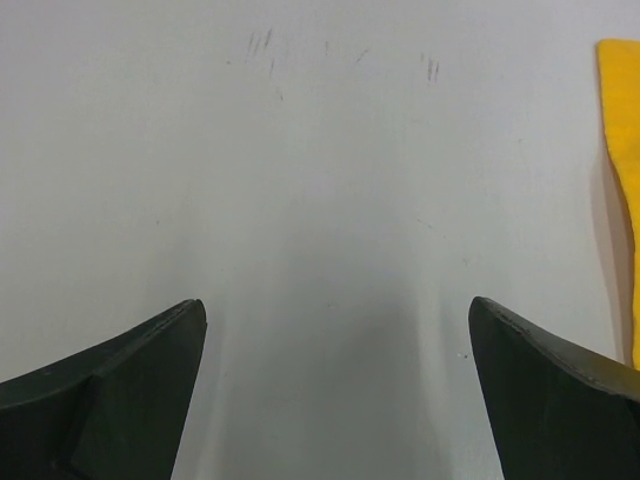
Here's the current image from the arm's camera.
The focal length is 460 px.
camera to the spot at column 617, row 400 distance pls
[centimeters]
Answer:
It's 6.9 cm away.
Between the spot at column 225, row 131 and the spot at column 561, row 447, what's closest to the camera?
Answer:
That would be the spot at column 561, row 447.
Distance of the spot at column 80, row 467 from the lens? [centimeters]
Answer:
It's 7.9 cm away.
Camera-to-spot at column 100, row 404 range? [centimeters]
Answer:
Its depth is about 8.6 cm.
